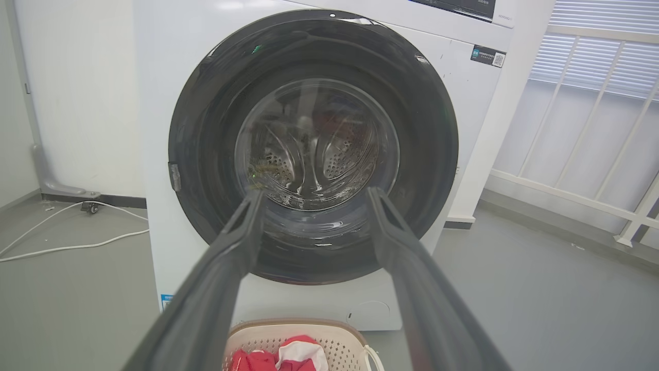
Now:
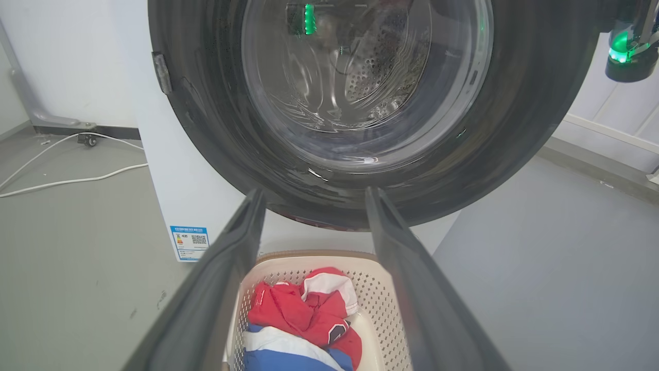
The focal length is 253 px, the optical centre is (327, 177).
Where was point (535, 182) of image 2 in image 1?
[508, 246]
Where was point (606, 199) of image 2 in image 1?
[578, 261]
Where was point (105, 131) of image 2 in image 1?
[107, 200]
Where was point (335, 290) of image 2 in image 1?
[308, 359]
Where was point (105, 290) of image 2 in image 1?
[91, 356]
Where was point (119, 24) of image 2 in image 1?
[146, 140]
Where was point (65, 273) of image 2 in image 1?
[55, 338]
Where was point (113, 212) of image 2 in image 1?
[106, 278]
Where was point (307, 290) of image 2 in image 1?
[281, 359]
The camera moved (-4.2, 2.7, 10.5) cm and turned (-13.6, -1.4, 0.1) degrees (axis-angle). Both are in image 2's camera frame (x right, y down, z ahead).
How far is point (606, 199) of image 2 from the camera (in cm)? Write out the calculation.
Match in image 1: (578, 261)
Lens distortion: too large to triangulate
Depth ≈ 110.9 cm
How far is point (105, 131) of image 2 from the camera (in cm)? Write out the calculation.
Match in image 1: (107, 200)
Lens distortion: too large to triangulate
Depth ≈ 95.5 cm
